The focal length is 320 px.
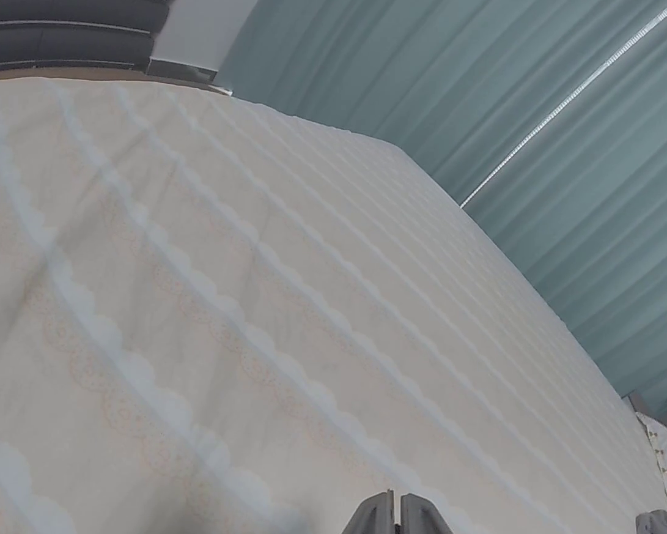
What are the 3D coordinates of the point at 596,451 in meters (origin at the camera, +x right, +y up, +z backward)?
(0.488, -0.329, -0.394)

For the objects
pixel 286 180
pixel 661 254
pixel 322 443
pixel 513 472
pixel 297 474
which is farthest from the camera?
pixel 661 254

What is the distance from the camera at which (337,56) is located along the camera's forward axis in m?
1.65

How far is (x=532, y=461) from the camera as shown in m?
0.27

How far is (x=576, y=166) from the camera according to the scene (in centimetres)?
113.8

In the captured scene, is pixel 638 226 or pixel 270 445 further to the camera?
pixel 638 226

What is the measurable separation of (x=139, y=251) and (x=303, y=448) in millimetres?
171

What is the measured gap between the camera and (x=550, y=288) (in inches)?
50.08

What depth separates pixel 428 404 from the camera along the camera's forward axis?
0.837 ft

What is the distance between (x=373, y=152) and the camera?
0.86m

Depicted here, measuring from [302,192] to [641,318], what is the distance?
5.401ft

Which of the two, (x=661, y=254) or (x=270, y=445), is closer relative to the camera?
(x=270, y=445)

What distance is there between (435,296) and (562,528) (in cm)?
33.8

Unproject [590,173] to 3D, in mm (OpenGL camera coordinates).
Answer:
(1076, 473, -1112)

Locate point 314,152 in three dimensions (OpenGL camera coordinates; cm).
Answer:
(-3.7, 20.0, -56.5)

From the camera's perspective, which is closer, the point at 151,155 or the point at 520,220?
the point at 151,155

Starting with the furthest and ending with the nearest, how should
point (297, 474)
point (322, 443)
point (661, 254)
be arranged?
point (661, 254)
point (322, 443)
point (297, 474)

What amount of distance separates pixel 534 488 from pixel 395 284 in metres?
0.29

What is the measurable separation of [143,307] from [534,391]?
0.51 meters

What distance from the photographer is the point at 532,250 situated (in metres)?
1.29

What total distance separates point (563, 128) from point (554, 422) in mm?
1329

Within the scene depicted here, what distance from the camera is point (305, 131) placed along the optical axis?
24.93 inches

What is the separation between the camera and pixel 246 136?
44.9 cm
